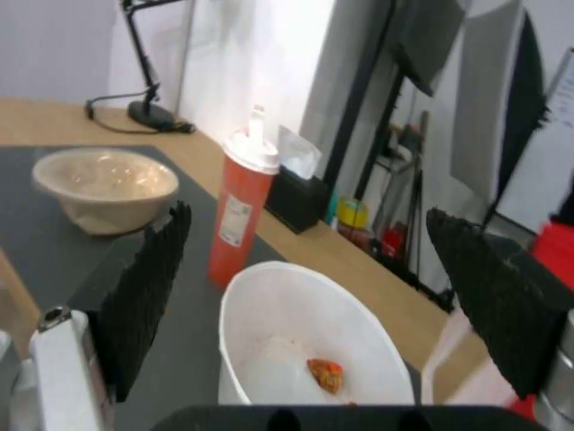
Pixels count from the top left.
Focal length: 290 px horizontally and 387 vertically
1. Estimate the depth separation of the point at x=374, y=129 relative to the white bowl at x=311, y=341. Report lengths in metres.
0.936
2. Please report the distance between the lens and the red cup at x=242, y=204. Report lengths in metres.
0.434
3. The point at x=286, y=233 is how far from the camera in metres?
0.729
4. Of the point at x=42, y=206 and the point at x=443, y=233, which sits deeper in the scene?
point at x=42, y=206
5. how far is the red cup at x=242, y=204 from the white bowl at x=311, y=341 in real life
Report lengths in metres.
0.189
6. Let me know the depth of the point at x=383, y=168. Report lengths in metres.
1.813
